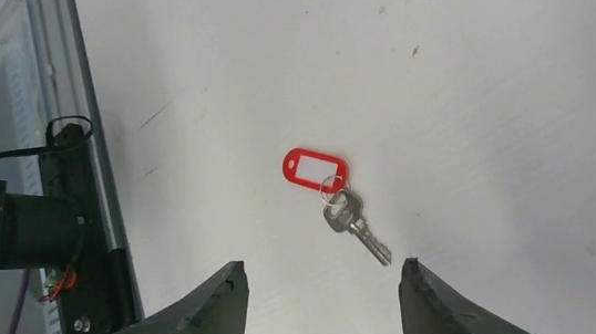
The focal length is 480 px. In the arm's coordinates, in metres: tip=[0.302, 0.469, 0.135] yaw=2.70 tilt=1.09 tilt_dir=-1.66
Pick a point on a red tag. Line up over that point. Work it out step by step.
Red tag: at (318, 170)
Where the gripper would land: (448, 266)
Gap right in the picture: about -0.079 m
Gap up in the picture: about 0.057 m
Picture right, in the arm's axes = (cos(yaw), sin(yaw)) = (cos(2.70), sin(2.70)) = (-0.904, 0.427)
Picture up, in the arm's axes = (-sin(yaw), cos(yaw)) = (-0.427, -0.904)
Move = gap right * picture right + gap up * picture up = -0.079 * (-0.904, 0.427) + 0.057 * (-0.427, -0.904) = (0.047, -0.085) m
New position = tip + move = (0.302, 0.469) + (0.047, -0.085) = (0.349, 0.384) m
Distance to move = sqrt(0.047^2 + (-0.085)^2) = 0.097 m
Lined up before the move (within 0.02 m)? 0.097 >= 0.02, so no
